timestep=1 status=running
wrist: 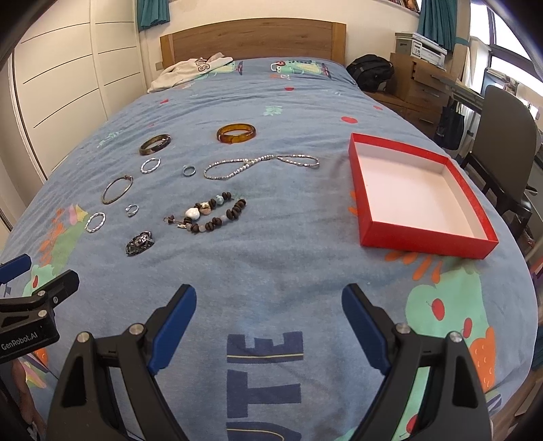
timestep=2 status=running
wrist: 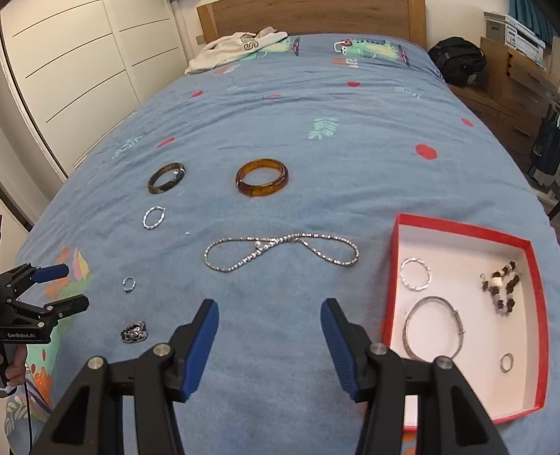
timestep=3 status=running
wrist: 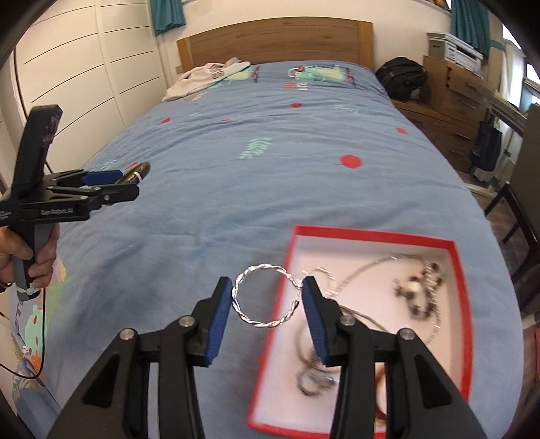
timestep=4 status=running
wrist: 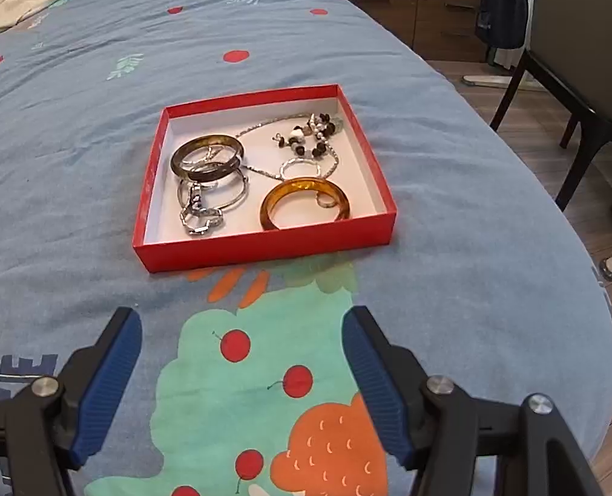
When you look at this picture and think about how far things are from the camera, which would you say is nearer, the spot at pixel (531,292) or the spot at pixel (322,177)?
the spot at pixel (531,292)

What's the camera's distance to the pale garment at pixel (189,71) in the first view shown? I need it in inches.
40.5 inches

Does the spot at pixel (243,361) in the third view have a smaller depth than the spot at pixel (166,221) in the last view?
yep

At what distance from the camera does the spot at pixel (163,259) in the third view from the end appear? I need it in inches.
10.7 inches

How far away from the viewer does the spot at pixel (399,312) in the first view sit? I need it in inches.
6.0 inches

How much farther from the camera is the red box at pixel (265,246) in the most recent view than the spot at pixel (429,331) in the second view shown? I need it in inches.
4.0 inches

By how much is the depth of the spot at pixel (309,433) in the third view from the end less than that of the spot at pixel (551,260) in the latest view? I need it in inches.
6.0 inches

